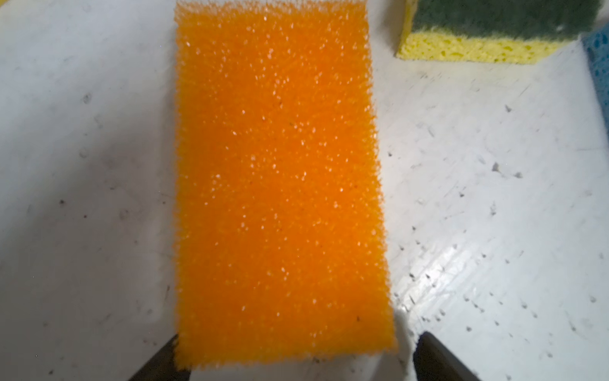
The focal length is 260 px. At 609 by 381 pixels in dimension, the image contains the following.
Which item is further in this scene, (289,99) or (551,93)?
(551,93)

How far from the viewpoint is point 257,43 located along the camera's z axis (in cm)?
9.7

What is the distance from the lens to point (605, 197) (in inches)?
4.39

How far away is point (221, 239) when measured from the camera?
8.8cm

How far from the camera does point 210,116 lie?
0.094 meters

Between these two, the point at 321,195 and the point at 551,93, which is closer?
the point at 321,195

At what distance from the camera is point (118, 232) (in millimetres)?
102

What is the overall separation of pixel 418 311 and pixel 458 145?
66mm

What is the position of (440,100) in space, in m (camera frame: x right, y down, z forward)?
(0.058, -0.036, 0.114)

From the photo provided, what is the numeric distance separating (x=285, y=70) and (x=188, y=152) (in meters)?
0.045

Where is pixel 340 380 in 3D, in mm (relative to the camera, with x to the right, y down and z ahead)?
(14, 68, 99)

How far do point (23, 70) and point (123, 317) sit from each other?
0.344ft

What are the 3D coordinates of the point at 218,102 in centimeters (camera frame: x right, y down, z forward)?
(-3.1, -2.9, 9.4)

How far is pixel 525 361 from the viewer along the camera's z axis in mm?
103

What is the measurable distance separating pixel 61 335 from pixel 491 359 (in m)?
0.167

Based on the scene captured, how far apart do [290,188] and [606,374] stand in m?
0.142

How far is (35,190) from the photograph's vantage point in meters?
0.103

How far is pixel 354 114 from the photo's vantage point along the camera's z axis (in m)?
0.097

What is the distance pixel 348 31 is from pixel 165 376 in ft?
0.414

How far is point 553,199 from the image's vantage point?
111 mm

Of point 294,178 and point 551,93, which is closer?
point 294,178
